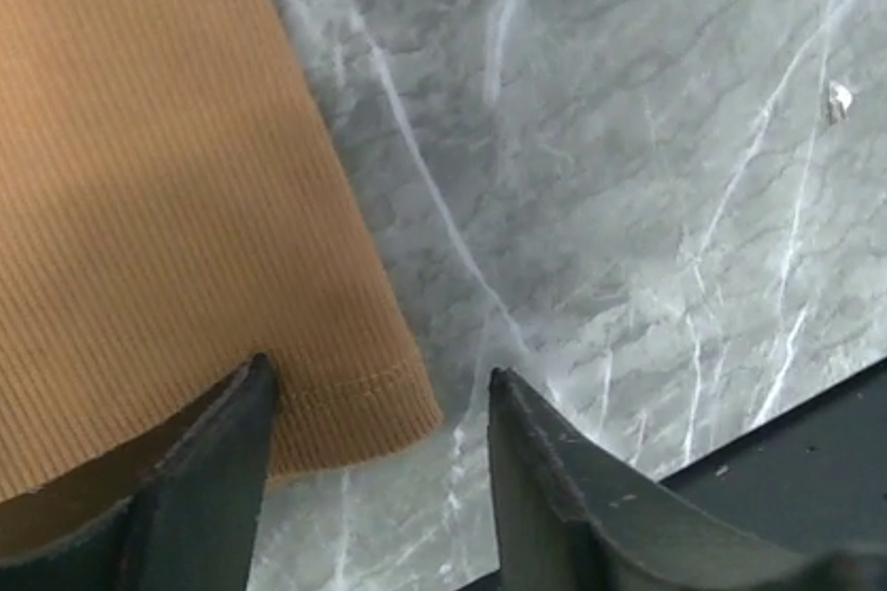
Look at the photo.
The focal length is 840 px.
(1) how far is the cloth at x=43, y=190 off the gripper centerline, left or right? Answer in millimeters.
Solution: Left 51 mm.
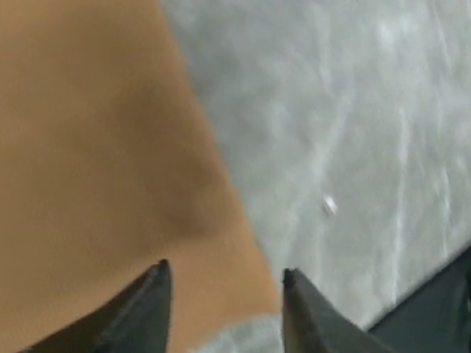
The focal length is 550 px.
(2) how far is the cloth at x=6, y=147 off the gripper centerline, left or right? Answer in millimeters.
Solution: Left 70 mm.
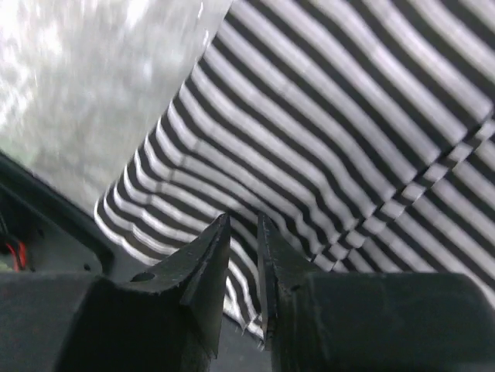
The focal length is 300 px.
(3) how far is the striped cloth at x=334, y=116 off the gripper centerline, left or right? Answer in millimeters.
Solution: Right 37 mm.
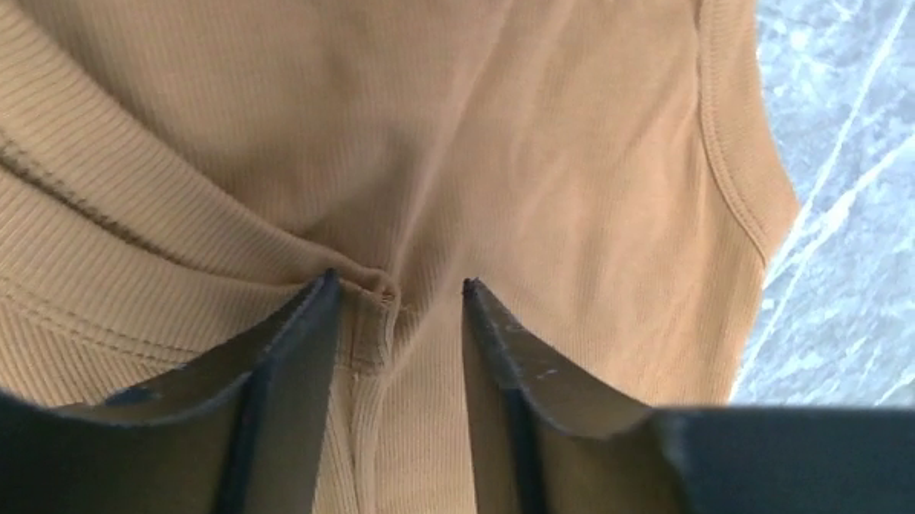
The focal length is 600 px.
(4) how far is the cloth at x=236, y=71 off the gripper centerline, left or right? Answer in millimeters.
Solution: Left 36 mm.
